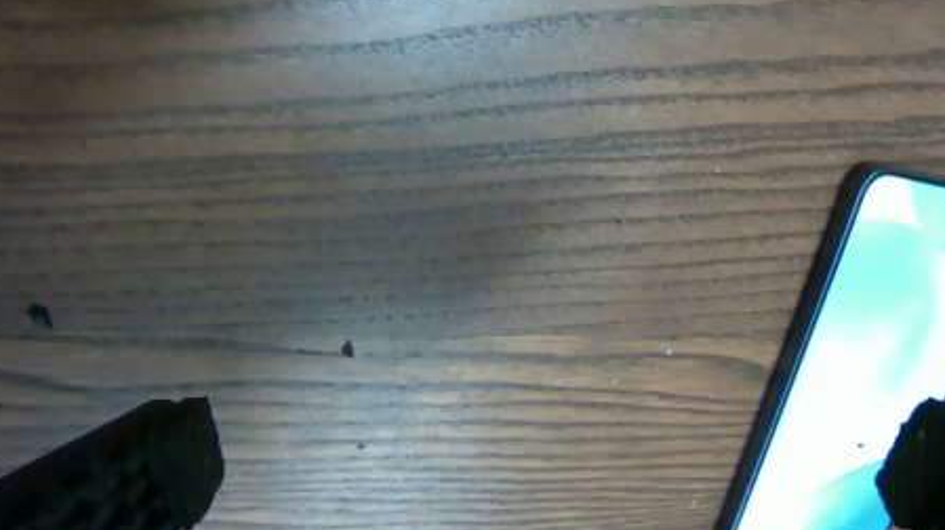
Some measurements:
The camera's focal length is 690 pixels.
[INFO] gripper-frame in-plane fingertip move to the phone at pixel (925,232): 13cm right, 3cm down
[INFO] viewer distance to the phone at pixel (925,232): 22cm
